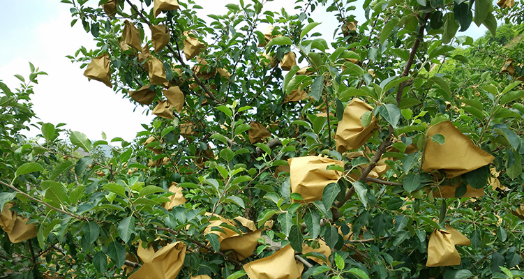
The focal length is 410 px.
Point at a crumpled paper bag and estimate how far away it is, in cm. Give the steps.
Position in the image: (452, 152)
Edge pixels: (425, 144), (490, 162)
Size in the image = √((490 − 425)² + (162 − 144)²) = 67 px
Actual size ≈ 15.5 cm
Distance from the camera = focal length × actual size / size in the image = 410 × 15.5 / 67 = 94.9 cm
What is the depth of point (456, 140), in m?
0.942
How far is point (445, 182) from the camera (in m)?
1.014
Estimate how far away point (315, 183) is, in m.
0.966
